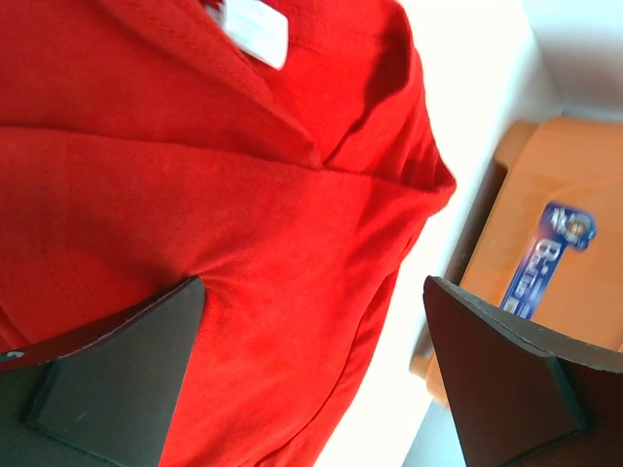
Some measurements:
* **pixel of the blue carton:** blue carton not found
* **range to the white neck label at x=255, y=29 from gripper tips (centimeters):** 9.2
